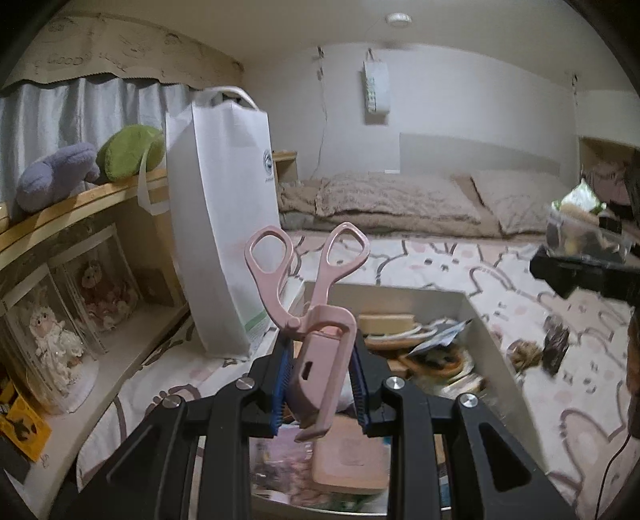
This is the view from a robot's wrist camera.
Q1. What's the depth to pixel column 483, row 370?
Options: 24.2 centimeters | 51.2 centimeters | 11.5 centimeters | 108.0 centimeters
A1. 24.2 centimeters

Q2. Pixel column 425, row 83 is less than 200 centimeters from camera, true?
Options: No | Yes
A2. Yes

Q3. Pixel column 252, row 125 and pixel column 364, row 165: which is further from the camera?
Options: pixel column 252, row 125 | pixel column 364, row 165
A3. pixel column 364, row 165

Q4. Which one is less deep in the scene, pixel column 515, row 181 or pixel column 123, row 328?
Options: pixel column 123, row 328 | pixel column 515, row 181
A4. pixel column 123, row 328

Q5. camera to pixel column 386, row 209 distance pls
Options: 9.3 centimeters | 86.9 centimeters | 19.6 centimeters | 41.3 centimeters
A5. 86.9 centimeters

